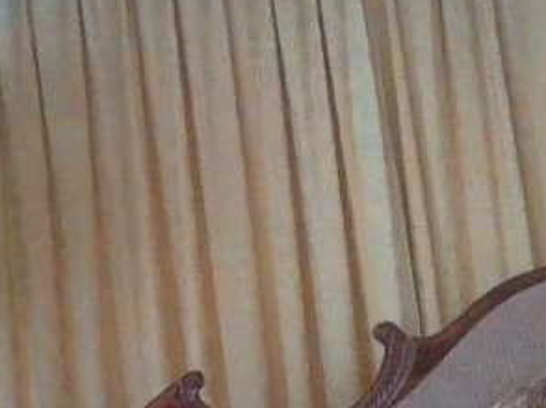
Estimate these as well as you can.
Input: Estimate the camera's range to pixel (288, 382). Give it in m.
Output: About 2.53m from the camera.
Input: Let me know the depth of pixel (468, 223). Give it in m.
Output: 2.71m, roughly.
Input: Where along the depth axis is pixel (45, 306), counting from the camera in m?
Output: Roughly 2.50m.
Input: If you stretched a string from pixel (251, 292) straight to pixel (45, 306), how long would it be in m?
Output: ~0.73m
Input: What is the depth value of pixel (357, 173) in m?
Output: It's about 2.62m away.
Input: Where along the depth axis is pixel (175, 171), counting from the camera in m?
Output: Looks like 2.60m.
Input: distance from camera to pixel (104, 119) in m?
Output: It's roughly 2.61m from the lens.
